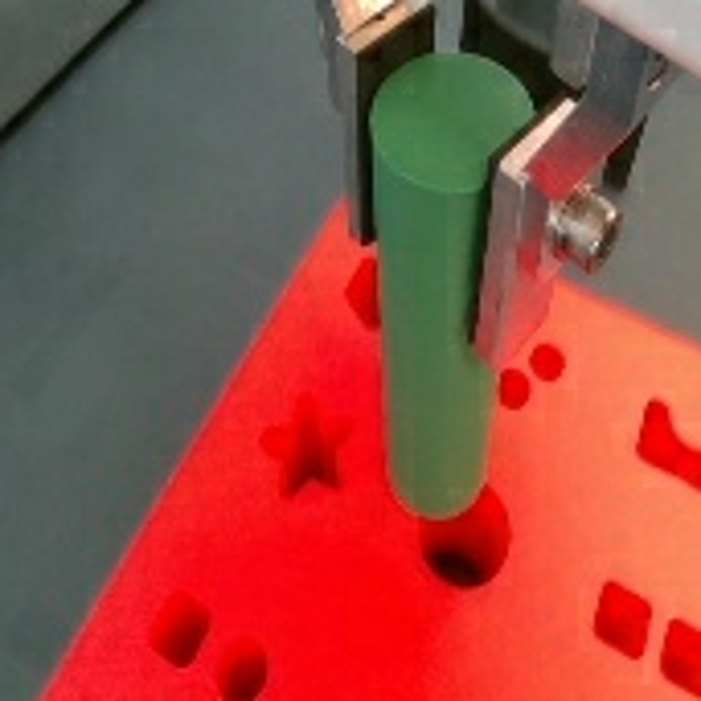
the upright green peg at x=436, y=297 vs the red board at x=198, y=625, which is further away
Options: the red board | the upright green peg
the red board
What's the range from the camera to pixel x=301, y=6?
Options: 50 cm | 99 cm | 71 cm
50 cm
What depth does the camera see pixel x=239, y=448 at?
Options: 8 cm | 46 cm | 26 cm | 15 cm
26 cm
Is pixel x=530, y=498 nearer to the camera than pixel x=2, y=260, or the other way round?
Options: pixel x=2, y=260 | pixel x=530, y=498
pixel x=530, y=498
